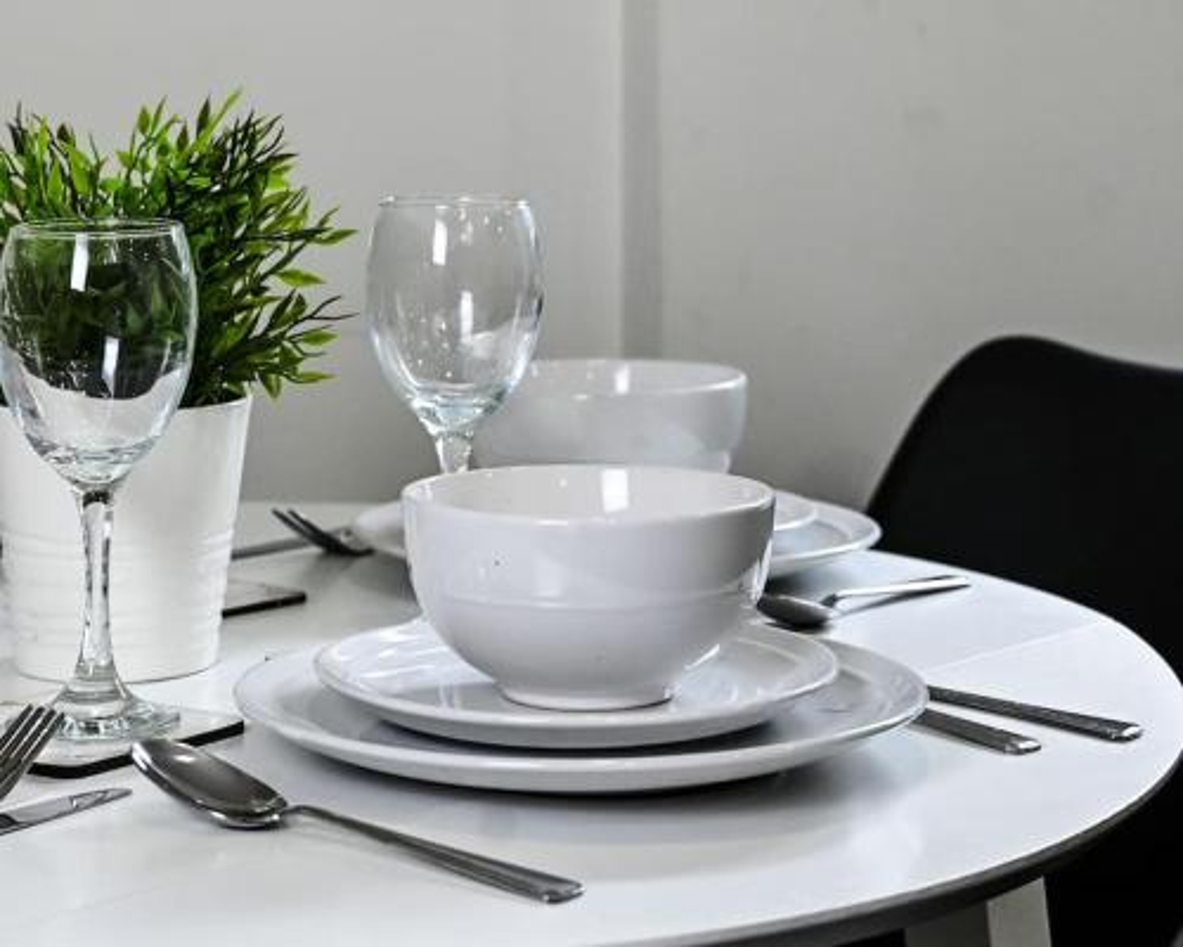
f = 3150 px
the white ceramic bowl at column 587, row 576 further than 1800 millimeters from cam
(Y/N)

N

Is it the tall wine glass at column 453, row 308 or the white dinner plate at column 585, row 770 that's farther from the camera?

The tall wine glass

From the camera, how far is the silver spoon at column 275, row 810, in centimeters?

115.5 centimeters

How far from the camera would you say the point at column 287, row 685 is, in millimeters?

1289 millimeters

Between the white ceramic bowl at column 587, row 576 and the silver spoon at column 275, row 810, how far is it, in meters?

0.146 meters

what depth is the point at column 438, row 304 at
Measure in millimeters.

1477 millimeters

